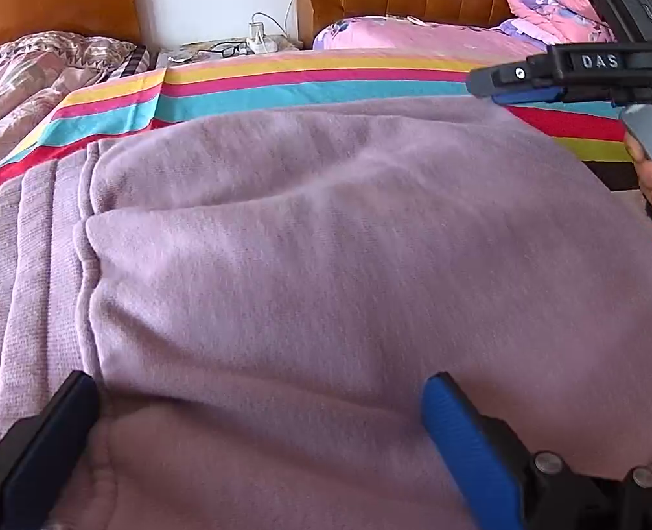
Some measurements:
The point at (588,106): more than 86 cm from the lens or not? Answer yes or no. no
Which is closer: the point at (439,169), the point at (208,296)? Should be the point at (208,296).
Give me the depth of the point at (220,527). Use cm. That's 7.5 cm.
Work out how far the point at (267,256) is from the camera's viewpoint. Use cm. About 12.4 cm.
